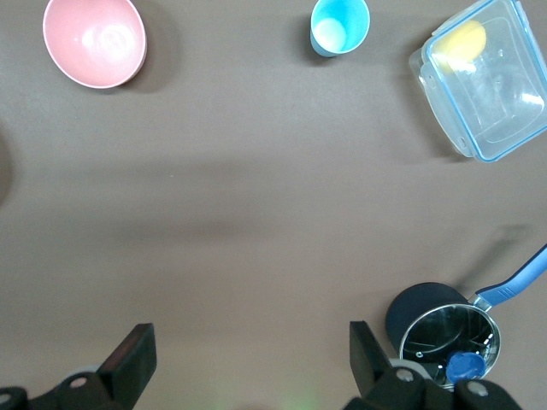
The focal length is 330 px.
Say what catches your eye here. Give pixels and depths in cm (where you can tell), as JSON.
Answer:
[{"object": "blue cup", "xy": [338, 26], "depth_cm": 49.7}, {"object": "clear container", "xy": [487, 81]}, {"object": "dark pot", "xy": [444, 338], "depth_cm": 55.6}, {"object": "pink bowl", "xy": [94, 43], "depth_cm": 49.2}]

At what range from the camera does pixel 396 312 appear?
23.38 inches

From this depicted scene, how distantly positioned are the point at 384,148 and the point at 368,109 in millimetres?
69

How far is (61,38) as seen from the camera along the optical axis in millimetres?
463

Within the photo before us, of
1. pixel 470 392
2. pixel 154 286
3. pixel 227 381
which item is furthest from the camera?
pixel 227 381

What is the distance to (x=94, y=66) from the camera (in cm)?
49.4

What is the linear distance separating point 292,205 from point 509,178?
1.244 feet

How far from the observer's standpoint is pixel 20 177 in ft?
1.792

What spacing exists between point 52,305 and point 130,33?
49.1cm

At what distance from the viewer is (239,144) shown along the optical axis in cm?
54.4

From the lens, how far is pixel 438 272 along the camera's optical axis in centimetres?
60.5

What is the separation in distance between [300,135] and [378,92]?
0.142 metres

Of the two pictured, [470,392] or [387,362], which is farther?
[387,362]

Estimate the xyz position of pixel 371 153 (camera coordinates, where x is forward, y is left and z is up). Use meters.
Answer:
(0.552, -0.160, 0.089)

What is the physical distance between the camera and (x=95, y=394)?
9.7 cm

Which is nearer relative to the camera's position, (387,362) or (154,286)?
(387,362)

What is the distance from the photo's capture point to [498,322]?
24.67 inches

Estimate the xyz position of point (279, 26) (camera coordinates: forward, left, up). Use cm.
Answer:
(50.4, -0.6, 27.7)
